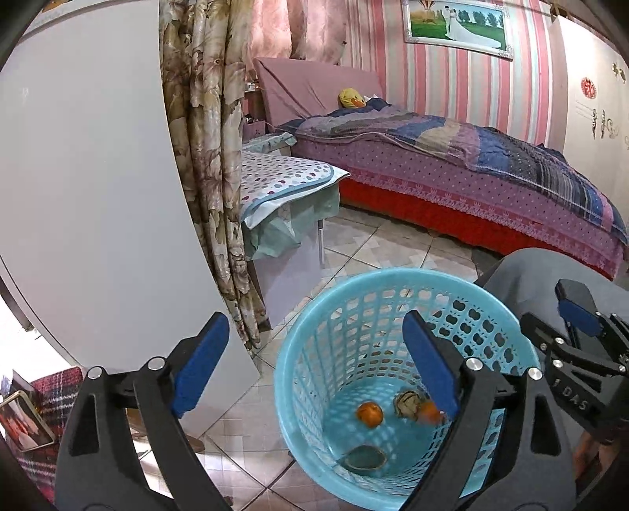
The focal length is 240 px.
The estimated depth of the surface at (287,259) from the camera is 74.5cm.
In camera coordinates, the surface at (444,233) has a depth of 121.7cm.
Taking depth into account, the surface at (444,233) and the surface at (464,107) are 207.8cm apart.
